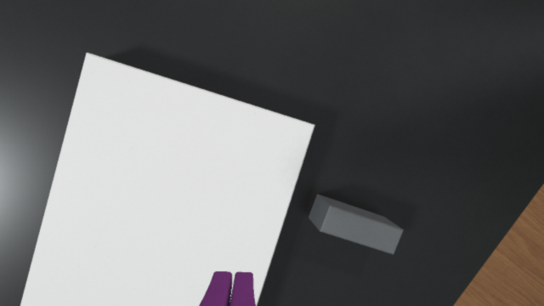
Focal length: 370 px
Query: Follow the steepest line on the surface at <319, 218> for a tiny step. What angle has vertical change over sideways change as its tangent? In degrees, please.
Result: approximately 90 degrees
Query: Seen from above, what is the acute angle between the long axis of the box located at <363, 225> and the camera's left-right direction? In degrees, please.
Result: approximately 21 degrees
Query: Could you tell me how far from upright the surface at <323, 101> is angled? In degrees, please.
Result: approximately 90 degrees
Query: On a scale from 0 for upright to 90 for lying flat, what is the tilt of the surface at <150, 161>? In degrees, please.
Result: approximately 90 degrees
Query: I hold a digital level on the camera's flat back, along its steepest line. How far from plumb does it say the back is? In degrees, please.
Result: approximately 78 degrees
